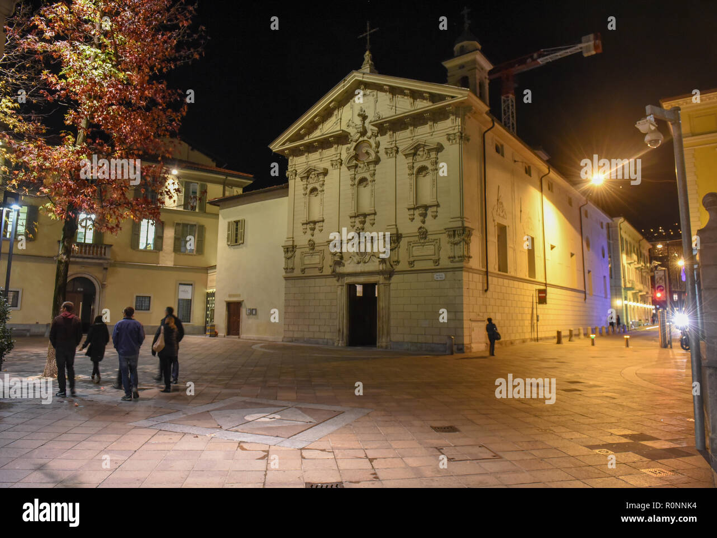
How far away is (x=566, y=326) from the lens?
3130 centimetres

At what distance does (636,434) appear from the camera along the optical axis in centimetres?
644

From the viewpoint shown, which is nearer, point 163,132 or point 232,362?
point 163,132

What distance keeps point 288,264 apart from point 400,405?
17.7 metres

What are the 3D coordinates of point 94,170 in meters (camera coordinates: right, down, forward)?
(-6.88, -2.56, 11.24)

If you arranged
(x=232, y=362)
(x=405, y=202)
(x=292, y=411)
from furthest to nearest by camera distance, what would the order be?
(x=405, y=202)
(x=232, y=362)
(x=292, y=411)

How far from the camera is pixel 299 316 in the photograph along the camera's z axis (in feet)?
80.4

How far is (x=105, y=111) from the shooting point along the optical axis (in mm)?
11110

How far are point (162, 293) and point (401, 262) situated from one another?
1948 centimetres

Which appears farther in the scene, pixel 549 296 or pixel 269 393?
pixel 549 296

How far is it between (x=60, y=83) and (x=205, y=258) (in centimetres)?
2327

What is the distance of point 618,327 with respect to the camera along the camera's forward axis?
45.5 meters

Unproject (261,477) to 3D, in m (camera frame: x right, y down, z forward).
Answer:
(-1.03, 2.20, 4.56)

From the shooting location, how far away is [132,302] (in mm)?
30699

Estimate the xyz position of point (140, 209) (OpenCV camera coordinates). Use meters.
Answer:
(-6.07, -1.64, 12.04)

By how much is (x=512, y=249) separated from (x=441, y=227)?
624 cm

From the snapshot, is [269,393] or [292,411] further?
[269,393]

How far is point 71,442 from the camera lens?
573 centimetres

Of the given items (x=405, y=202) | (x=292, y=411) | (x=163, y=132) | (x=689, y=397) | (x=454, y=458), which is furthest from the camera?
(x=405, y=202)

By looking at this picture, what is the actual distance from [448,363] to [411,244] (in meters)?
7.14

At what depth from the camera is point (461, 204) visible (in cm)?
1978

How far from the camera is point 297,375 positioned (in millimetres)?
12403

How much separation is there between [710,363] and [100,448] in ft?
25.4
